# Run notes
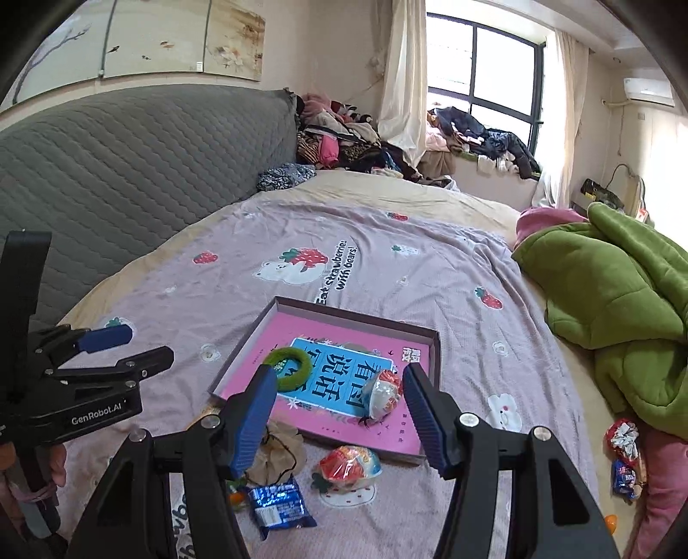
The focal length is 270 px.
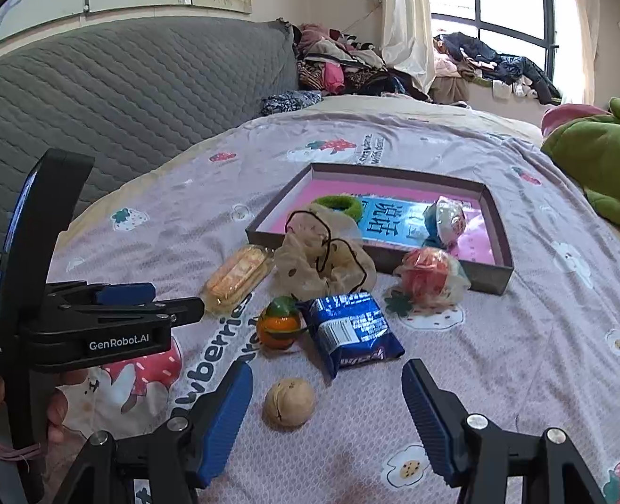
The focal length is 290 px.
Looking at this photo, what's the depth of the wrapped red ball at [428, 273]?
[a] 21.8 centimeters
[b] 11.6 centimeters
[a] 21.8 centimeters
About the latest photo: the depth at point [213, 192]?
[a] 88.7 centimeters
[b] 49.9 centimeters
[b] 49.9 centimeters
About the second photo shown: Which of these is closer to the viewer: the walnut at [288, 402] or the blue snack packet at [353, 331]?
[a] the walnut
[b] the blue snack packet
[a] the walnut
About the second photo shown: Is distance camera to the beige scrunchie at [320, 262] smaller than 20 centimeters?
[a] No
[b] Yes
[a] No
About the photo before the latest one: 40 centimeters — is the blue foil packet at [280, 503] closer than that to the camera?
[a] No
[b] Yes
[b] Yes
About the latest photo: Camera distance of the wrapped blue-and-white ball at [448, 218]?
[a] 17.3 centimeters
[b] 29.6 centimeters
[b] 29.6 centimeters
